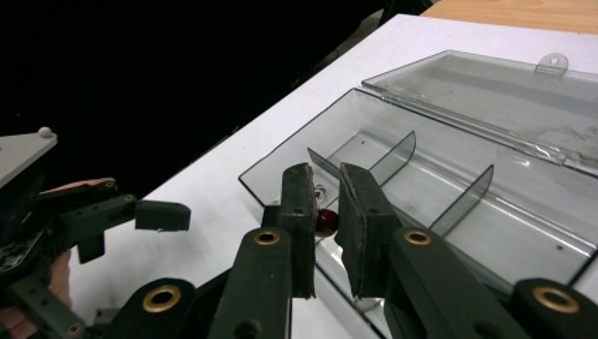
**Check whether the distance from the camera to the surface at (271,188) exceeds 41 cm. Reply YES or NO.**
NO.

**Depth reading at the surface at (437,16), in centimeters?**
It's about 41.2 cm away.

**At what distance from the camera does the surface at (525,229) appear, in centimeters?**
The depth is 17.5 cm.

**Order the surface at (326,150) and the surface at (17,276) by distance to the camera: which is closest?**
Looks like the surface at (17,276).

**The surface at (220,173) is less than 20 cm from camera, true? Reply YES or NO.**
NO.

